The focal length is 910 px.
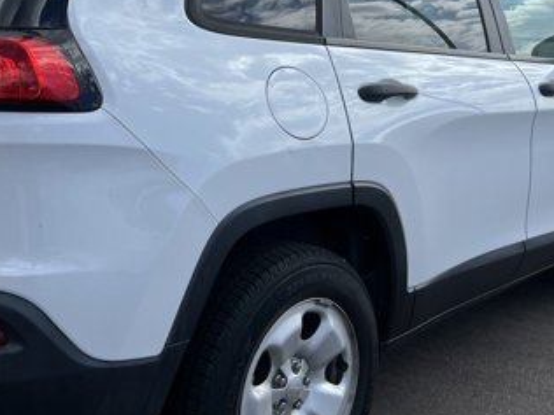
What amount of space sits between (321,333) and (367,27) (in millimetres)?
991

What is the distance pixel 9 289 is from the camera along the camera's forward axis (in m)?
1.99

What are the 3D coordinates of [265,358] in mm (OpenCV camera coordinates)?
(-34, 428, 2604)

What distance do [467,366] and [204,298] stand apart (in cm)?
204

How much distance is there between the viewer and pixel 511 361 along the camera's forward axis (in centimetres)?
410

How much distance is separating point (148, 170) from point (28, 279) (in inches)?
14.8

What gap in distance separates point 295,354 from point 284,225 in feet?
1.25

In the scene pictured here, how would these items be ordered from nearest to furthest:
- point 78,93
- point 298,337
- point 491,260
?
point 78,93 < point 298,337 < point 491,260

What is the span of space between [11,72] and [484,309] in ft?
11.1

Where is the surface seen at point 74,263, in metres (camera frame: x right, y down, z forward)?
(-0.46, 0.13, 2.04)

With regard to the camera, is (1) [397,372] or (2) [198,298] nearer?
(2) [198,298]

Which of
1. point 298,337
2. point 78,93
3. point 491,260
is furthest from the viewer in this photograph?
point 491,260

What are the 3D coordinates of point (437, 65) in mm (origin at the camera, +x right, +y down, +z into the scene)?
(546, -487, 3191)

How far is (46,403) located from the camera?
2.08 meters

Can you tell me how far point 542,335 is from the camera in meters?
4.45

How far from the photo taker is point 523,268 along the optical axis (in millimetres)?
3885

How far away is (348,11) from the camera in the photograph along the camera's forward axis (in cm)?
290

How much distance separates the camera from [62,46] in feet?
6.72

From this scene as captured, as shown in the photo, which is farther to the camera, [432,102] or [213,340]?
[432,102]

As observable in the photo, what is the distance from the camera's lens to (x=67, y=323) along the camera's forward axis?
2.05 m

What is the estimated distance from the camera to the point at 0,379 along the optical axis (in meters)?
2.03

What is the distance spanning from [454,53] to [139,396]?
5.91 ft
